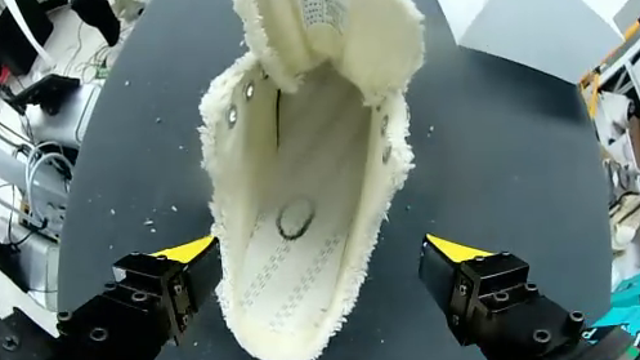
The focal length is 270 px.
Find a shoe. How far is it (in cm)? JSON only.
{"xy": [309, 156], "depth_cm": 19.6}
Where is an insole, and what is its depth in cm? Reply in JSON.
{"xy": [309, 201], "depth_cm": 18.2}
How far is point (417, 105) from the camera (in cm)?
23.8
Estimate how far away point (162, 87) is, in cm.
21.4
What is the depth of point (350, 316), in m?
0.16
